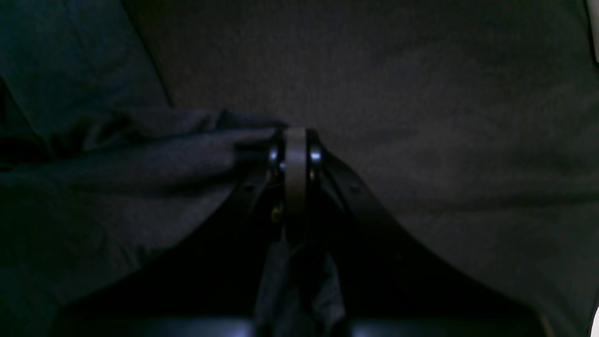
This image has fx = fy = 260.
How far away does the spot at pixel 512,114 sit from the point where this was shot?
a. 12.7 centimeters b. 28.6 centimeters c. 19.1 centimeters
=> c
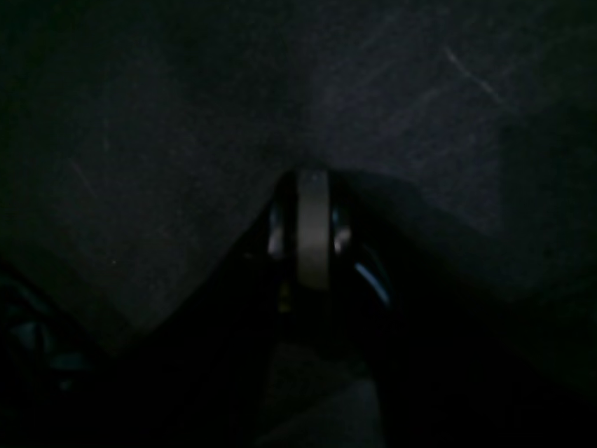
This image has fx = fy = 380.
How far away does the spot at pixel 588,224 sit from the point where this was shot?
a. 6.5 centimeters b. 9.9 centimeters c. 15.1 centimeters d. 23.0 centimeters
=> b
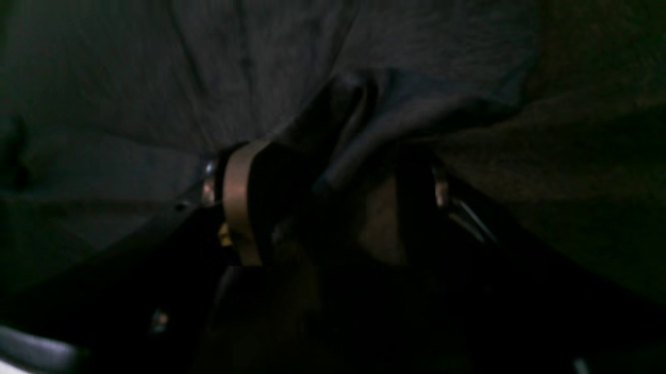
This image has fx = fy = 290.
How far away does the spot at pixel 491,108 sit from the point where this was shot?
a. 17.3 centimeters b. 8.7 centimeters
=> b
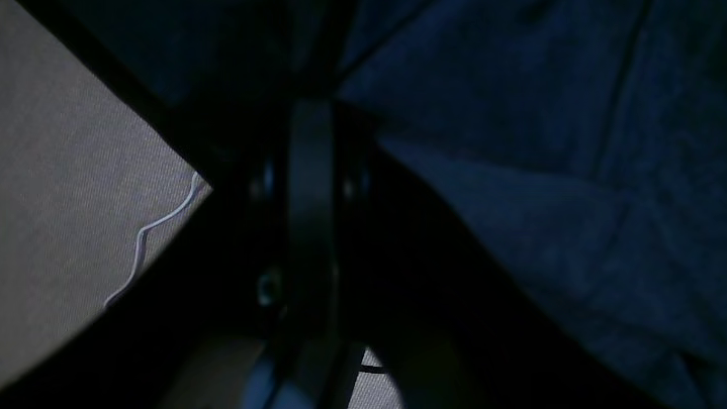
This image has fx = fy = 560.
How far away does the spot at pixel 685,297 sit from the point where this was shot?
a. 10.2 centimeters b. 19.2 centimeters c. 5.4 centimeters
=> b
